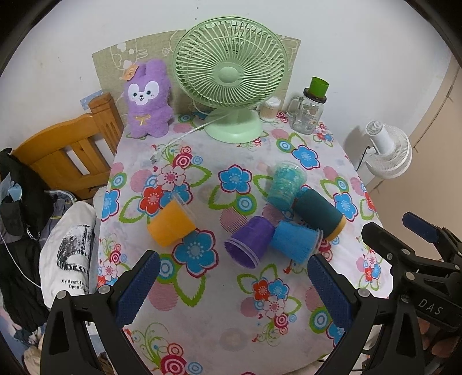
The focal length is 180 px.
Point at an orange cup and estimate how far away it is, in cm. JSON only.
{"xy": [170, 226], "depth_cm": 28.1}
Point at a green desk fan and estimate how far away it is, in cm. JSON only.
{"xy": [231, 77], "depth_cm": 25.6}
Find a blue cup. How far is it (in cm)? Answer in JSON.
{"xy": [295, 241], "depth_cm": 27.8}
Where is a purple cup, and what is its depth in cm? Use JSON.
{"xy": [249, 242], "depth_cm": 26.2}
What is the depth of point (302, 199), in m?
0.33
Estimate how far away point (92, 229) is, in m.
0.45
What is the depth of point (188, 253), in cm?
31.1
